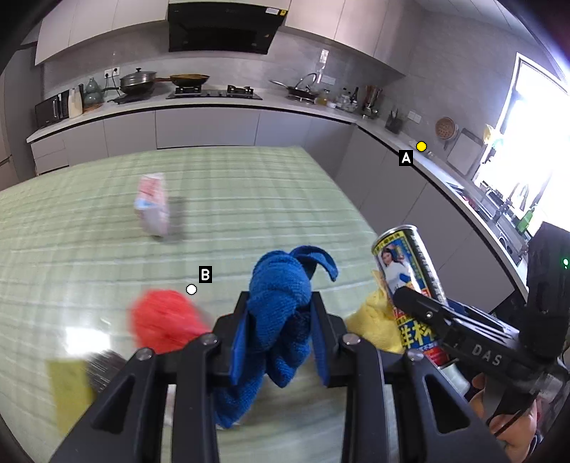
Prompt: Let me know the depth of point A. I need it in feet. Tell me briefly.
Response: Looks like 4.6 feet.

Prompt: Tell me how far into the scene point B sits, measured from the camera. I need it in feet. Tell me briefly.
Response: The camera is 0.8 feet from point B.

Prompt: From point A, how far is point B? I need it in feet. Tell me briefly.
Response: Close to 6.4 feet.

